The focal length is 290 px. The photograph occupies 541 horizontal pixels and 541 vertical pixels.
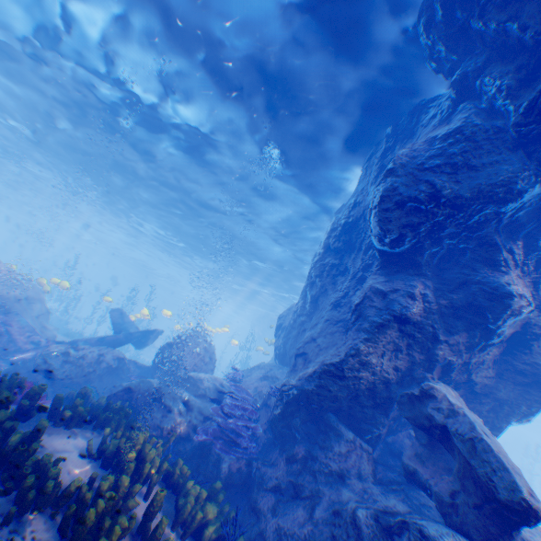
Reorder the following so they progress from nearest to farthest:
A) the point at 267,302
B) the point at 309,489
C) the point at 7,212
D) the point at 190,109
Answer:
the point at 309,489 < the point at 190,109 < the point at 267,302 < the point at 7,212

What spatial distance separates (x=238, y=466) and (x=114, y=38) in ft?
47.0

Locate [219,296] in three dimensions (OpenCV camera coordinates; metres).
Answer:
(-8.87, 4.54, 51.15)

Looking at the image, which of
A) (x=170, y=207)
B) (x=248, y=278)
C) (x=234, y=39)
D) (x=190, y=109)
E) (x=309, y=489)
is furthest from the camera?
(x=248, y=278)

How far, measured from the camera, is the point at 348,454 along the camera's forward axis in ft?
21.8

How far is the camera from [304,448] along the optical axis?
7.24 m

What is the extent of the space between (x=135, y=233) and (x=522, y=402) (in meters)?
34.5

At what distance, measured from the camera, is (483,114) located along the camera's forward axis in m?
6.52

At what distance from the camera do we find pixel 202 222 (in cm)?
2300

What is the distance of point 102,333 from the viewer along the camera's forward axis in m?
49.2

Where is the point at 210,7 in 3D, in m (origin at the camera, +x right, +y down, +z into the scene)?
(-1.70, -7.42, 8.32)

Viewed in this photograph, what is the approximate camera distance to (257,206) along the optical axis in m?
17.6

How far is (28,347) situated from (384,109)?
16530 millimetres

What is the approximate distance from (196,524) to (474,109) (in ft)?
33.3

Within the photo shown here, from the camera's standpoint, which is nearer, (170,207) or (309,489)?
(309,489)

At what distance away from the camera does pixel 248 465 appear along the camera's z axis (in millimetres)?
7496

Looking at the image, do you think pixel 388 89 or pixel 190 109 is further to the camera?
pixel 190 109

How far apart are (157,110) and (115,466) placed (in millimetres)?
13358

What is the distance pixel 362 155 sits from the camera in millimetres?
11097

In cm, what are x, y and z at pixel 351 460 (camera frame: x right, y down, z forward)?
(179, 422, 655)

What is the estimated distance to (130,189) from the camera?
73.8 ft

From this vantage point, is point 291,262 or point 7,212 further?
point 7,212

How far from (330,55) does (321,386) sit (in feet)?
29.4
